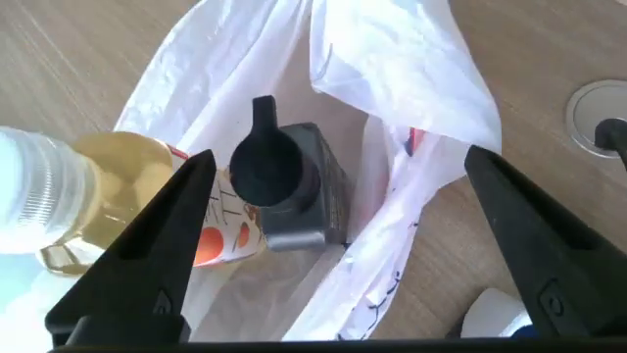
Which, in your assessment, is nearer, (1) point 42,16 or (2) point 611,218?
(2) point 611,218

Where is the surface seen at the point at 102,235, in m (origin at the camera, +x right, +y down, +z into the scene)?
(-0.084, 0.025, 0.127)

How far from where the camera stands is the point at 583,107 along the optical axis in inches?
8.53

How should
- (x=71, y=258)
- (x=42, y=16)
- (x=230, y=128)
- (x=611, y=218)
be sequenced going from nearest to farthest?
(x=71, y=258) → (x=611, y=218) → (x=230, y=128) → (x=42, y=16)

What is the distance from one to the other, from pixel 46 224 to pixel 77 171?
2.1 centimetres

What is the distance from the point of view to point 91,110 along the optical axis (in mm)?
310

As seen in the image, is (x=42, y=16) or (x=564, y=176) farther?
(x=42, y=16)

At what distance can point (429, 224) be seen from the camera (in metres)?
0.222

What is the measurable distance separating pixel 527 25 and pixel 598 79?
62 mm

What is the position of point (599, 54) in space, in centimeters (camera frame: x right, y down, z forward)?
(20.2, -8.4, 22.4)

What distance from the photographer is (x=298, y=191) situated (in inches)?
5.52

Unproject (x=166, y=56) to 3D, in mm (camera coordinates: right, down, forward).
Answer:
(-132, -106, 287)

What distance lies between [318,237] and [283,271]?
0.095 m

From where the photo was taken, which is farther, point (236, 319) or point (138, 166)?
point (236, 319)

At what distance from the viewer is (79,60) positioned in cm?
33.1

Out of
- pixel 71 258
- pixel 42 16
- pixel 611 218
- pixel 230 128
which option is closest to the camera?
pixel 71 258

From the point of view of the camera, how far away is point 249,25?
0.944ft

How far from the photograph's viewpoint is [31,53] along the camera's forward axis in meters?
0.348

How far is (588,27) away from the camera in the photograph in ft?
0.754

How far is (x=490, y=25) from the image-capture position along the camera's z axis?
0.815ft

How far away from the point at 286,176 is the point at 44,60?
365mm

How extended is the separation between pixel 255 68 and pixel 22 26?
0.304 metres

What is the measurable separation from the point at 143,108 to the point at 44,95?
0.443 feet
